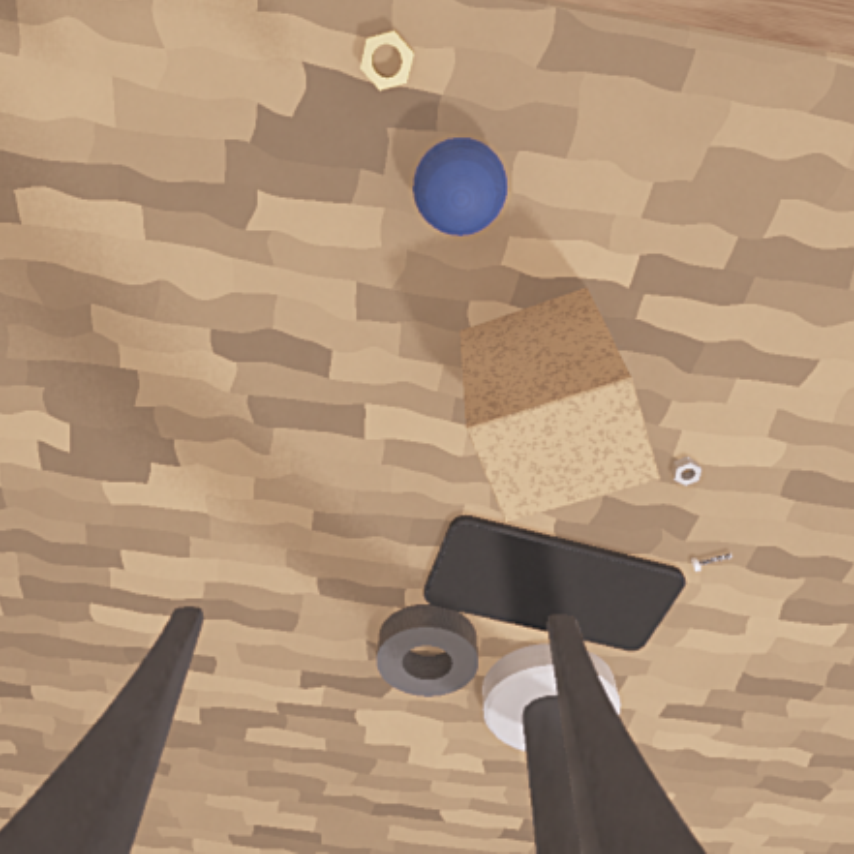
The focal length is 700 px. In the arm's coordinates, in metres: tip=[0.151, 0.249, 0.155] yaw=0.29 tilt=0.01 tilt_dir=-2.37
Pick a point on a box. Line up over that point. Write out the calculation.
Box: pixel (552, 407)
Going straight down, the gripper lands at: (410, 279)
Offset right in the image ≈ 0.057 m
Offset up in the image ≈ -0.016 m
Image right, in the arm's axes = (cos(yaw), sin(yaw)) = (cos(0.29), sin(0.29)) = (0.958, 0.286)
Image up, in the arm's axes = (-sin(yaw), cos(yaw)) = (-0.286, 0.958)
Move = offset right · image right + offset up · image up = 0.057 · (0.958, 0.286) + (-0.016) · (-0.286, 0.958) = (0.059, 0.001) m
New position = tip + move = (0.151, 0.249) + (0.059, 0.001) = (0.210, 0.250) m
Length of the move = √(0.059² + 0.001²) = 0.059 m
Already lined up (within 0.02 m)? 0.059 ≥ 0.02, so no
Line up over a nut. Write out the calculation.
Nut: pixel (370, 66)
Going straight down, the gripper lands at: (410, 279)
Offset right in the image ≈ -0.016 m
Offset up in the image ≈ 0.093 m
Image right, in the arm's axes = (cos(yaw), sin(yaw)) = (cos(0.29), sin(0.29)) = (0.958, 0.286)
Image up, in the arm's axes = (-sin(yaw), cos(yaw)) = (-0.286, 0.958)
Move = offset right · image right + offset up · image up = -0.016 · (0.958, 0.286) + 0.093 · (-0.286, 0.958) = (-0.042, 0.085) m
New position = tip + move = (0.151, 0.249) + (-0.042, 0.085) = (0.109, 0.334) m
Length of the move = √((-0.042)² + 0.085²) = 0.095 m
Already lined up (within 0.02 m)? 0.095 ≥ 0.02, so no
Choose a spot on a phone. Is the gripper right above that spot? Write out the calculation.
Phone: pixel (550, 581)
Going straight down, the gripper lands at: (410, 279)
Offset right in the image ≈ 0.085 m
Offset up in the image ≈ -0.187 m
Image right, in the arm's axes = (cos(yaw), sin(yaw)) = (cos(0.29), sin(0.29)) = (0.958, 0.286)
Image up, in the arm's axes = (-sin(yaw), cos(yaw)) = (-0.286, 0.958)
Move = offset right · image right + offset up · image up = 0.085 · (0.958, 0.286) + (-0.187) · (-0.286, 0.958) = (0.135, -0.155) m
New position = tip + move = (0.151, 0.249) + (0.135, -0.155) = (0.286, 0.094) m
Length of the move = √(0.135² + (-0.155)²) = 0.206 m
Lined up (within 0.02 m)? 0.206 ≥ 0.02, so no
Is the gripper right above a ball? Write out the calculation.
Ball: pixel (459, 186)
Going straight down, the gripper lands at: (410, 279)
Offset right in the image ≈ 0.020 m
Offset up in the image ≈ 0.053 m
Image right, in the arm's axes = (cos(yaw), sin(yaw)) = (cos(0.29), sin(0.29)) = (0.958, 0.286)
Image up, in the arm's axes = (-sin(yaw), cos(yaw)) = (-0.286, 0.958)
Move = offset right · image right + offset up · image up = 0.020 · (0.958, 0.286) + 0.053 · (-0.286, 0.958) = (0.004, 0.056) m
New position = tip + move = (0.151, 0.249) + (0.004, 0.056) = (0.155, 0.305) m
Length of the move = √(0.004² + 0.056²) = 0.056 m
Lined up (within 0.02 m)? 0.056 ≥ 0.02, so no
